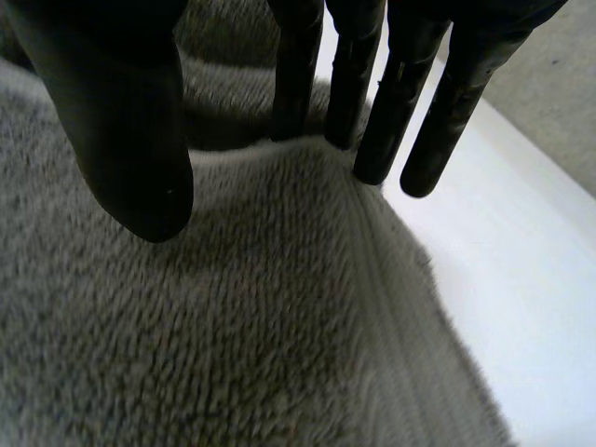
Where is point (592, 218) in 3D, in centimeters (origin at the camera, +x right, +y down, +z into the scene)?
(35.0, -0.2, 42.6)

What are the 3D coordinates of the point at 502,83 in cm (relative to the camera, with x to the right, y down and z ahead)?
(35.1, -23.2, 61.4)

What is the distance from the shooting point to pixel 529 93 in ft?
1.888

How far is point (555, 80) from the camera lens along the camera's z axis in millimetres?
544

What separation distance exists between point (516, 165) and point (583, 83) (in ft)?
0.664

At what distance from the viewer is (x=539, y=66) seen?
56.4 centimetres

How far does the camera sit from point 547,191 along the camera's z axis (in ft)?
1.398

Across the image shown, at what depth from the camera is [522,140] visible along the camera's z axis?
541mm

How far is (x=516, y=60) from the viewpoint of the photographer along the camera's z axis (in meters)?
0.594

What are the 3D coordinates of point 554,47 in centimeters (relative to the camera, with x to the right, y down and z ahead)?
(39.2, -26.2, 54.8)

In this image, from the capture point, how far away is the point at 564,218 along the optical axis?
1.283ft

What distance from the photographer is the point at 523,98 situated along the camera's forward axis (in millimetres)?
582

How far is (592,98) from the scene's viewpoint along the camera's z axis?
502 millimetres
